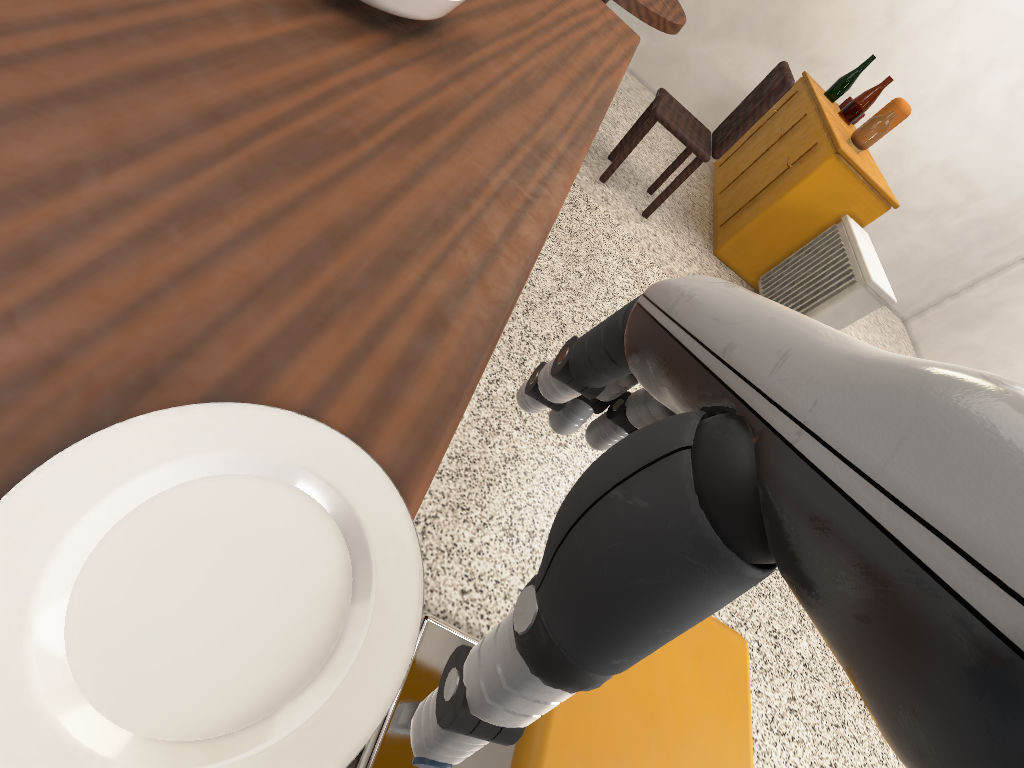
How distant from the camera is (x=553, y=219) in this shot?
83.6cm

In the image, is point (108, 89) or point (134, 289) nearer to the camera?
point (134, 289)

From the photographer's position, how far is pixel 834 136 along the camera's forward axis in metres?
2.785

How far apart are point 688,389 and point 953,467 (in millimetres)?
57

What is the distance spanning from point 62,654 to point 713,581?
373 mm

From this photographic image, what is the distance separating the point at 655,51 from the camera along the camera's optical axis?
420.6cm

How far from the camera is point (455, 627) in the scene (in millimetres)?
1171

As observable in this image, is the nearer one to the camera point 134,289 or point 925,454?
point 925,454

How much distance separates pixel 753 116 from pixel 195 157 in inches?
108.44

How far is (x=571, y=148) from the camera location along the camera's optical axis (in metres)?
1.008

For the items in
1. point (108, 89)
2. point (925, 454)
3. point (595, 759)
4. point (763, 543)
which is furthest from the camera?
point (595, 759)

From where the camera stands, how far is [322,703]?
1.082 feet

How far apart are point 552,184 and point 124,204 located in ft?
2.125

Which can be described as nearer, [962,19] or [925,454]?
[925,454]

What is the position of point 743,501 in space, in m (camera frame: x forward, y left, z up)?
(0.091, -0.043, -0.022)

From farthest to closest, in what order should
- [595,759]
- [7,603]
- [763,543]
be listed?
[595,759] → [7,603] → [763,543]

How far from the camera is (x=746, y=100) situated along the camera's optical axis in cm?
266.9

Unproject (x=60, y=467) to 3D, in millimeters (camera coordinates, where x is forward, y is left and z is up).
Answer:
(316, 291, -54)

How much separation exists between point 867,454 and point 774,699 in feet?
6.784

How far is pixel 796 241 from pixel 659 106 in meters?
1.256

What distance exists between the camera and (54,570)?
0.295 meters

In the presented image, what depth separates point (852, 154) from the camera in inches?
108.75

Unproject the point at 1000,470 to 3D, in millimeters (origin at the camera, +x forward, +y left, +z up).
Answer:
(63, -63, -11)
